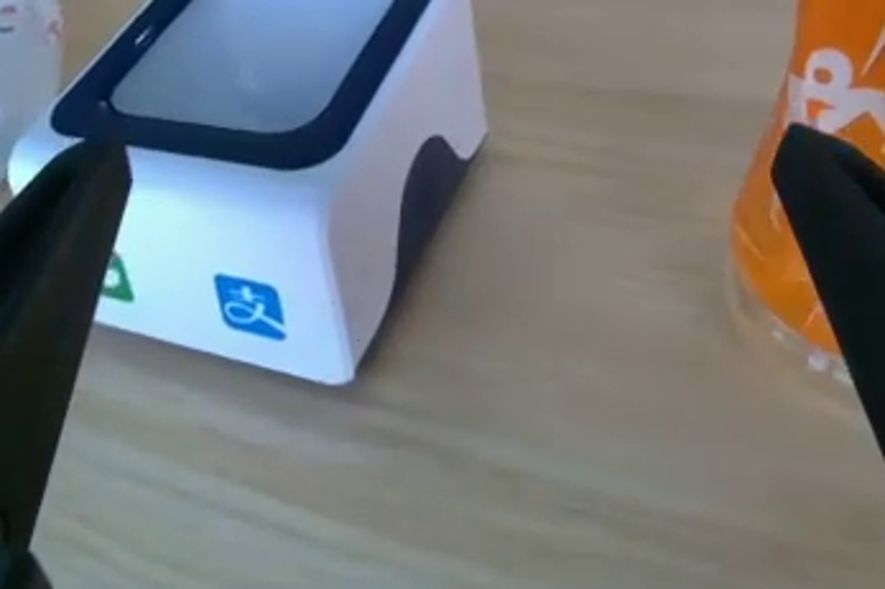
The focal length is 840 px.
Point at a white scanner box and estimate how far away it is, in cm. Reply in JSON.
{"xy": [279, 87], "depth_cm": 23.0}
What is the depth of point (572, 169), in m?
0.279
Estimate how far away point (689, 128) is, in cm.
28.8
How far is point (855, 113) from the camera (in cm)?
16.4
